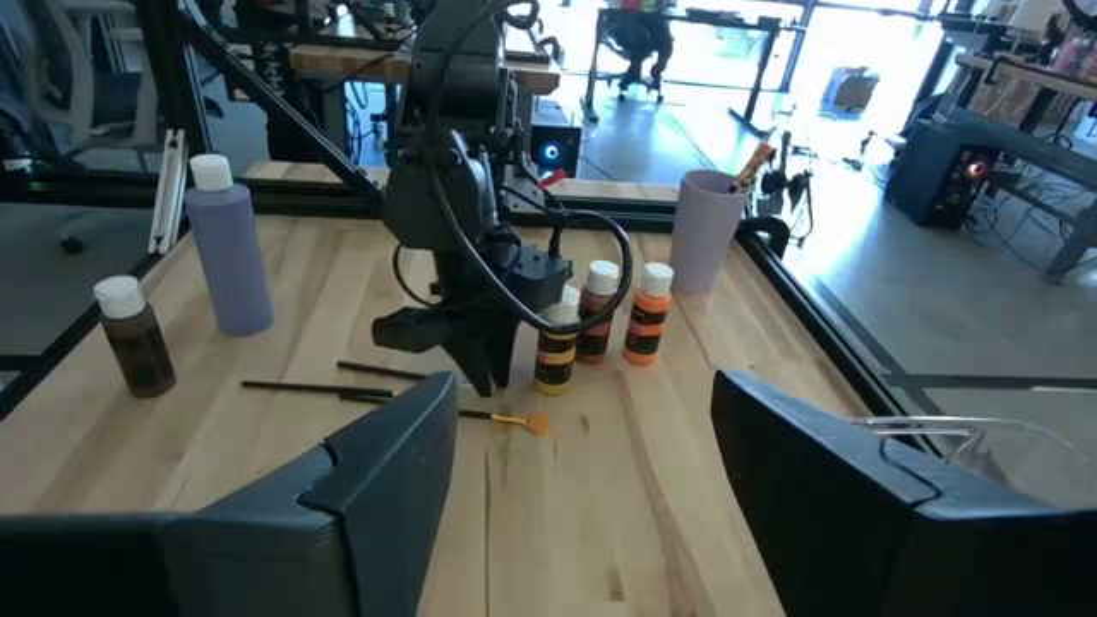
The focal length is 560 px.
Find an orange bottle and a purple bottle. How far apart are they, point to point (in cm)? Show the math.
Orange bottle: pixel (653, 293), depth ≈ 50.4 cm
Purple bottle: pixel (218, 197), depth ≈ 45.6 cm
Offset in the image plane ≈ 37.6 cm
Depth offset = 50.4 − 45.6 = 4.8 cm
Total distance = √(offset in the image plane² + depth offset²) = √(37.6² + 4.8²) = 37.9 cm
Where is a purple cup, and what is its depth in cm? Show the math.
Location: (710, 208)
Opposite edges: (693, 293), (718, 172)
Apparent size = √((718 − 693)² + (293 − 172)²) = 124 px
Physical size ≈ 14.3 cm
Distance from the camera = focal length × physical size ÷ apparent size = 560 × 14.3 ÷ 124 = 64.6 cm
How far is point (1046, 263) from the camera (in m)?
2.81
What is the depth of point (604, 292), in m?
0.49
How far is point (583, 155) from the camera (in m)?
3.32
